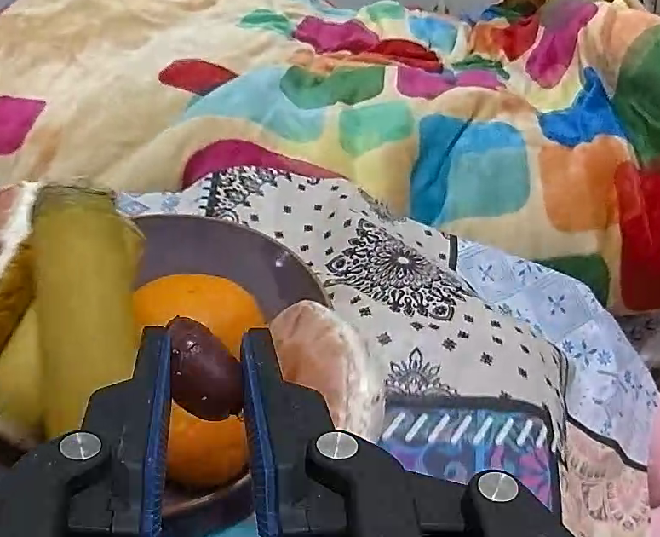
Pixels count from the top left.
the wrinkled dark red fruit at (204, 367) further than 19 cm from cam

no

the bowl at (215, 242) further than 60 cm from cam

no

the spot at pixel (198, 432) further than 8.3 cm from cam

yes

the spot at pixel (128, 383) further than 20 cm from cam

no

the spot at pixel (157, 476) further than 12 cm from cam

no

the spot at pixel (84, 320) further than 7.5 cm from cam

yes

